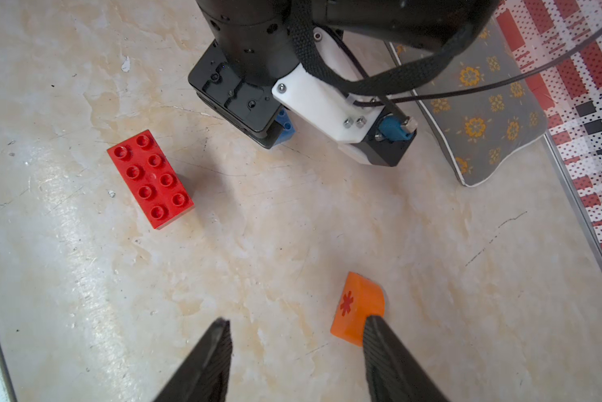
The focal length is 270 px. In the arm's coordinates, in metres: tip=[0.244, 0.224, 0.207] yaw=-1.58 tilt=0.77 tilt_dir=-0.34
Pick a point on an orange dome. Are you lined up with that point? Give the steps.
Orange dome: at (357, 304)
Where the gripper would land if it went straight down: (238, 289)
Offset right in the image ≈ 0.114 m
Offset up in the image ≈ -0.012 m
Image right, in the arm's axes = (cos(yaw), sin(yaw)) = (cos(-1.58), sin(-1.58)) = (-0.009, -1.000)
Image up, in the arm's axes = (-sin(yaw), cos(yaw)) = (1.000, -0.009)
Move = offset right * image right + offset up * image up = 0.114 * (-0.009, -1.000) + (-0.012) * (1.000, -0.009) = (-0.013, -0.114) m
New position = tip + move = (0.244, 0.224) + (-0.013, -0.114) = (0.231, 0.110) m
Length of the move = sqrt((-0.013)^2 + (-0.114)^2) = 0.115 m
Lined up (within 0.02 m)? 0.115 >= 0.02, so no
